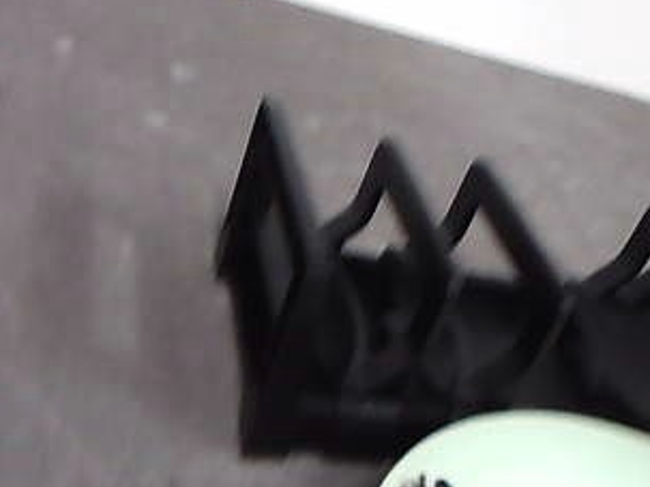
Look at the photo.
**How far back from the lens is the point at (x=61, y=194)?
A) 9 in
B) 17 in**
B)

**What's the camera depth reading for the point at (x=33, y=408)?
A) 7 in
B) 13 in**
B)

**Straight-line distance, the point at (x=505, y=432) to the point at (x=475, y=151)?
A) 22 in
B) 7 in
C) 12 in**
C)

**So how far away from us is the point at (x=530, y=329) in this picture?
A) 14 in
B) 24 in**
A)

